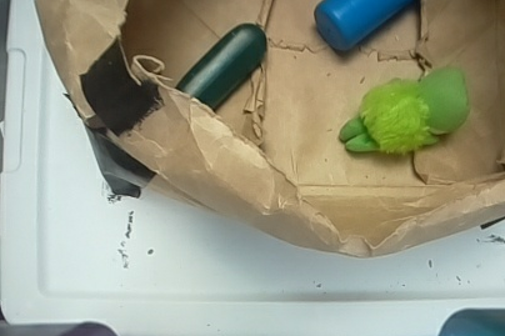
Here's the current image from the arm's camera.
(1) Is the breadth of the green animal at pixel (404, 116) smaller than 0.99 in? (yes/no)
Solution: no
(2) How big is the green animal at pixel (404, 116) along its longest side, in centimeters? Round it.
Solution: 7 cm
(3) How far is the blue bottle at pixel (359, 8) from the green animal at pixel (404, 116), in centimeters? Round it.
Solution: 7 cm
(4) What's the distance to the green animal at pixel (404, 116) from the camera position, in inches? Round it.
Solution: 9 in
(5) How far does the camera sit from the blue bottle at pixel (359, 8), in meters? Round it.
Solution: 0.24 m
